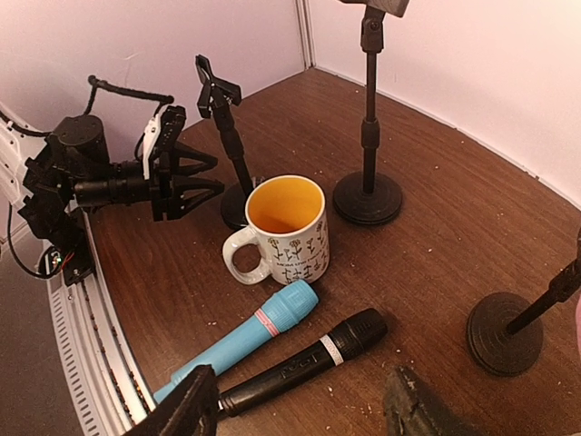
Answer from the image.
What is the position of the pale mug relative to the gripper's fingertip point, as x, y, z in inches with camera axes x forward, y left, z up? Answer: [11.3, 0.5, 2.6]
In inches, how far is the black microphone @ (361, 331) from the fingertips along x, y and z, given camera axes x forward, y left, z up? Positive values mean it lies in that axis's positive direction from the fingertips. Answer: [8.5, -2.7, -2.7]
